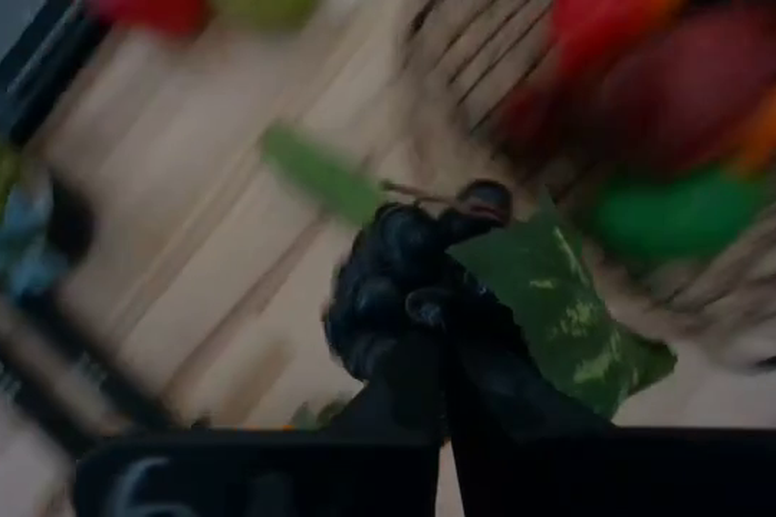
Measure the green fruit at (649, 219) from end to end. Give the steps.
Real size: about 10.1 cm
Endpoints: (589, 226), (761, 207)
Size in the image = sqrt((761 - 589)^2 + (226 - 207)^2) = 173 px
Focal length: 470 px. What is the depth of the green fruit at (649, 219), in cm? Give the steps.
Depth = focal length * real size / size in the image = 470 * 10.1 / 173 = 27.4 cm
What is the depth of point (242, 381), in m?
0.356
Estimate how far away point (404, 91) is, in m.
0.346
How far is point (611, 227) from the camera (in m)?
0.271
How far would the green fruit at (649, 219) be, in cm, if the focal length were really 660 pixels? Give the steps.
Depth = focal length * real size / size in the image = 660 * 10.1 / 173 = 38.5 cm
